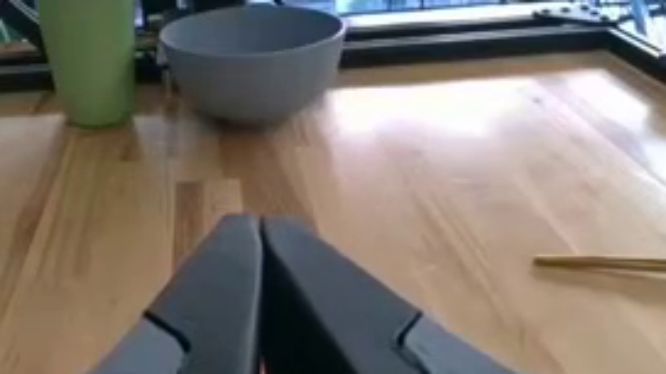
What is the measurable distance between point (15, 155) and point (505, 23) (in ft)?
1.673

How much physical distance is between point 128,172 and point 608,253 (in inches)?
12.30

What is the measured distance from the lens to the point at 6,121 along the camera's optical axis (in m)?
0.652

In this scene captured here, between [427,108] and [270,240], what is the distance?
0.581 metres

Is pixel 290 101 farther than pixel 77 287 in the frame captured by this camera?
Yes

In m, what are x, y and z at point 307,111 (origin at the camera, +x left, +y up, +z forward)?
(0.023, 0.064, 0.669)

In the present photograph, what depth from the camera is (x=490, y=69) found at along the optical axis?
29.68 inches

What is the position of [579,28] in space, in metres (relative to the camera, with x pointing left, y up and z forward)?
(-0.234, 0.156, 0.810)

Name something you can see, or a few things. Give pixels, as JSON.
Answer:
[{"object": "bowl", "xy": [248, 57]}]

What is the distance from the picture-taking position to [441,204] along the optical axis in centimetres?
52.5

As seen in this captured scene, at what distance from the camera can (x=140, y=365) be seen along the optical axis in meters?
0.065

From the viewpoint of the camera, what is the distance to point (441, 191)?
53.8cm

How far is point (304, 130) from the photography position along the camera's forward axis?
0.632 m

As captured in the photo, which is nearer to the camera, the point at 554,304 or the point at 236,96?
the point at 554,304

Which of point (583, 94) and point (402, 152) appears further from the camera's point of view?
point (583, 94)

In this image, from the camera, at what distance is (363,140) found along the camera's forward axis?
61.2 centimetres

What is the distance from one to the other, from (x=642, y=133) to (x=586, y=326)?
0.258 metres

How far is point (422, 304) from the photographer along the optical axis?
0.426m
